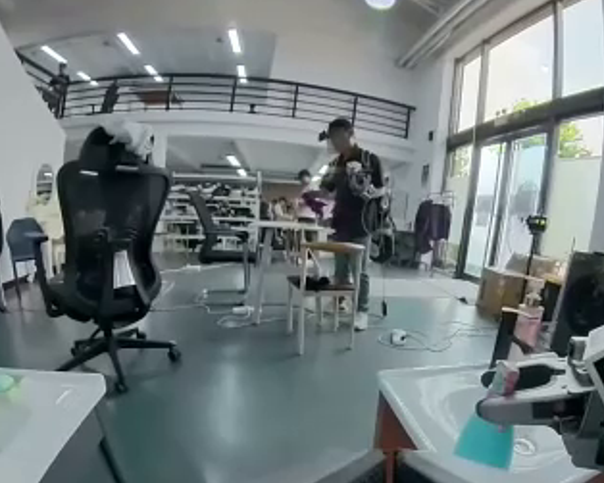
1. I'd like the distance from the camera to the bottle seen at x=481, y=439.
0.27 metres
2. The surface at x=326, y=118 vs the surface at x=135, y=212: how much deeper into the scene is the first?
5.20 metres
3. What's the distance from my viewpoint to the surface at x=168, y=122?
6.22 metres
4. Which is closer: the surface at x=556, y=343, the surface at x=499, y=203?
the surface at x=556, y=343
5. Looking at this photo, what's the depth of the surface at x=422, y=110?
6.30 metres
